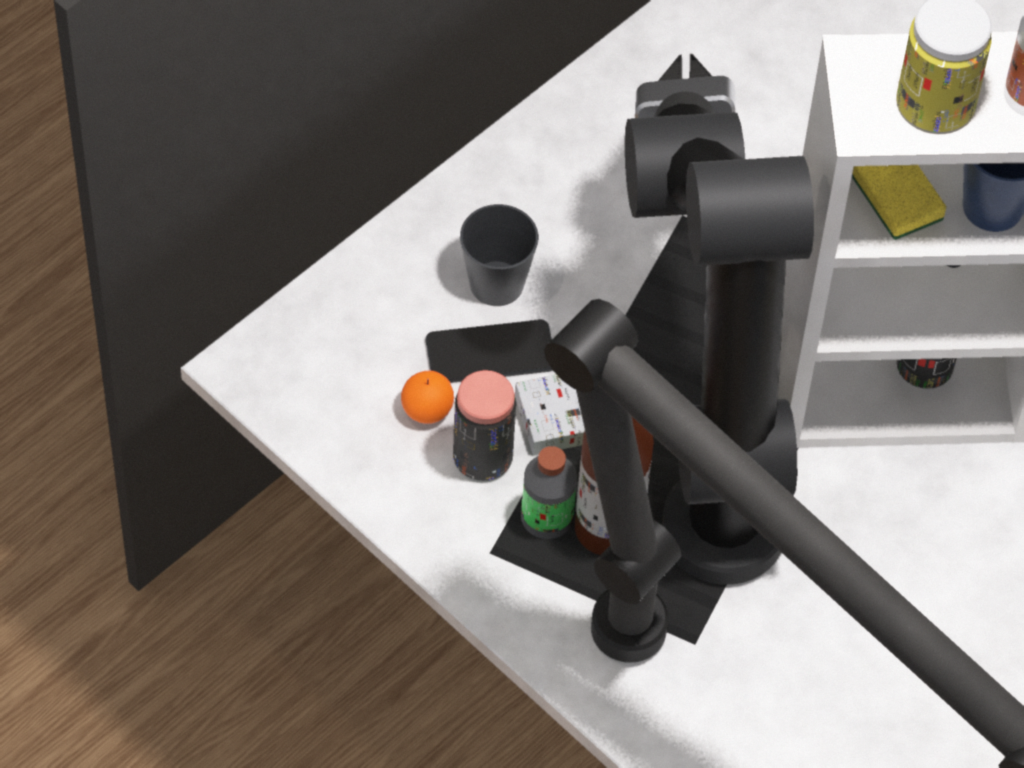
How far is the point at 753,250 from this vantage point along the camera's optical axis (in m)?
3.501

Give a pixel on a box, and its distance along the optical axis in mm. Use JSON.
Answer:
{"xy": [549, 413], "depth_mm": 3927}

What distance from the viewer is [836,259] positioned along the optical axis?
362.5cm

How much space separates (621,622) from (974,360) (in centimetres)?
55.8

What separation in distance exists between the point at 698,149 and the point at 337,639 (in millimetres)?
1213

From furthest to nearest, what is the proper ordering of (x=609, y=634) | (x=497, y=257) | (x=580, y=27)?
1. (x=580, y=27)
2. (x=497, y=257)
3. (x=609, y=634)

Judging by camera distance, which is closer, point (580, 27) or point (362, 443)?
point (362, 443)

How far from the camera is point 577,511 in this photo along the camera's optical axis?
12.602ft

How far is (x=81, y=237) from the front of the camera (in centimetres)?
490.0

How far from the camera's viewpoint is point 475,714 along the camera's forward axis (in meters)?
4.521

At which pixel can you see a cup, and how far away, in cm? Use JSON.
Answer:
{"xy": [498, 252], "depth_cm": 405.5}

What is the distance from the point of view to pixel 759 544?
383.9 cm

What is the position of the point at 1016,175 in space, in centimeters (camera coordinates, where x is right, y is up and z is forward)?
(53.2, 22.0, 365.5)

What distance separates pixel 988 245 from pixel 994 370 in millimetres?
380

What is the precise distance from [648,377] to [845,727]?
571 mm

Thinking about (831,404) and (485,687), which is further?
(485,687)

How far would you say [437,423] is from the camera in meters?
3.951

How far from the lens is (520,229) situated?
13.162 feet

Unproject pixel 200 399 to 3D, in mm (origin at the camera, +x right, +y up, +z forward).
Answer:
(-392, -20, 4367)
